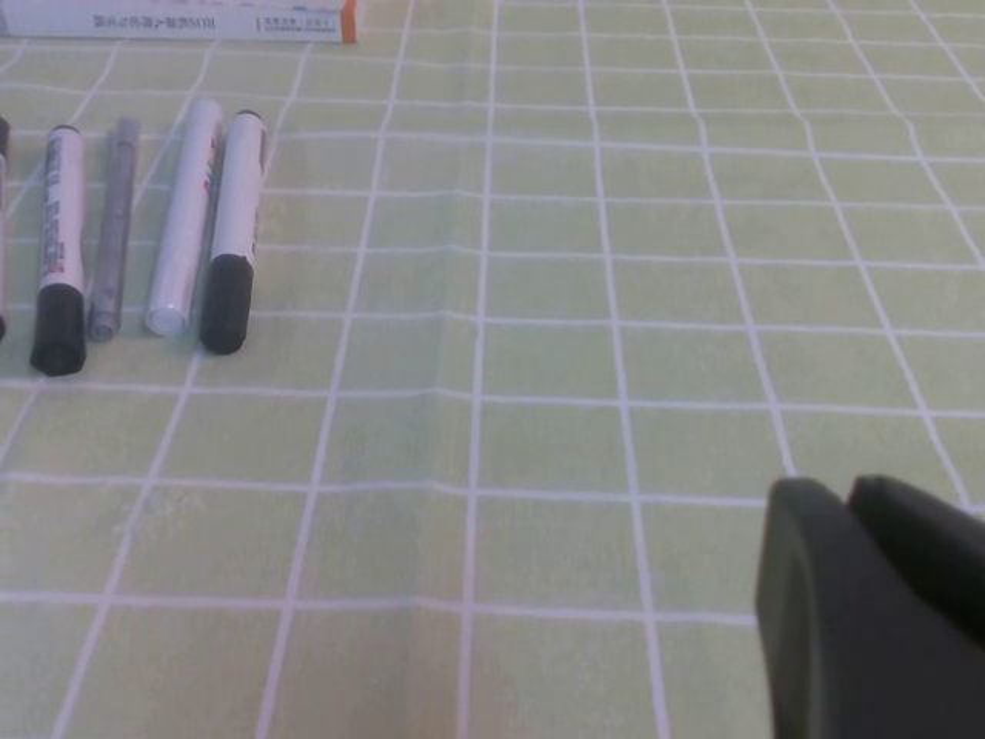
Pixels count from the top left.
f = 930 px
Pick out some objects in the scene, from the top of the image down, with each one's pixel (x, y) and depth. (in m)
white marker: [179, 256]; 0.336 m
white marker: [225, 311]; 0.314 m
gray pen: [103, 322]; 0.314 m
white marker: [59, 348]; 0.301 m

